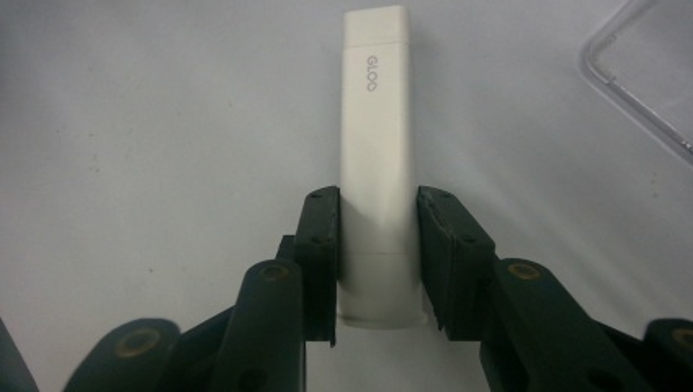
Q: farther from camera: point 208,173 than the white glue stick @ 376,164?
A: yep
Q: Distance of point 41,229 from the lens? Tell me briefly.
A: The z-distance from the camera to point 41,229 is 5.9in.
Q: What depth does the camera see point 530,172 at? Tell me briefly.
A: The range from the camera to point 530,172 is 4.2in.
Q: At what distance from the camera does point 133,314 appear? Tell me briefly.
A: Point 133,314 lies at roughly 5.4in from the camera.
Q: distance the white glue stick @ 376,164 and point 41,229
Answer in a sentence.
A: Measured in 3D, the distance from the white glue stick @ 376,164 to point 41,229 is 5.9in.
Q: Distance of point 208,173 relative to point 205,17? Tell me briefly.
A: Measured point to point, point 205,17 and point 208,173 are 2.4in apart.
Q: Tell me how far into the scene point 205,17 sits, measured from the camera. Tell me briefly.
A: The camera's distance to point 205,17 comes out to 5.4in.
